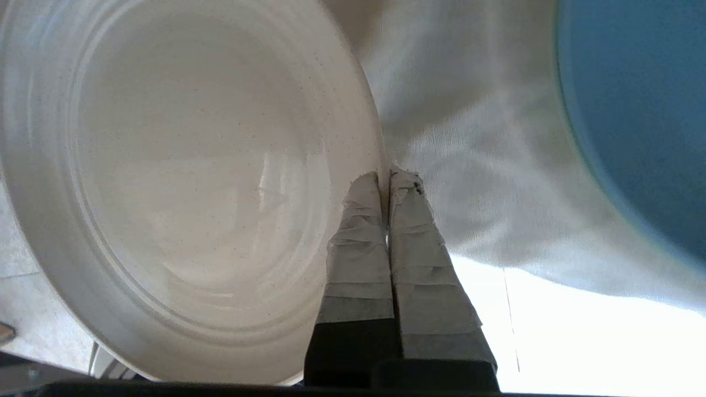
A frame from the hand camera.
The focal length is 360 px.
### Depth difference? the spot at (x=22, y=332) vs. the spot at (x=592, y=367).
It's 16.4 inches farther away.

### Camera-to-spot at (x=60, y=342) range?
That's 39.9 inches.

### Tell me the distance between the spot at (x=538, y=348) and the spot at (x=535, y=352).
roughly 0.4 inches

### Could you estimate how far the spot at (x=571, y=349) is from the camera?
Close to 24.4 inches.

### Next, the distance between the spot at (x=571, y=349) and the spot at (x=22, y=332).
roughly 56.1 inches

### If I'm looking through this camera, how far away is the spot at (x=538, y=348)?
It's 24.9 inches away.

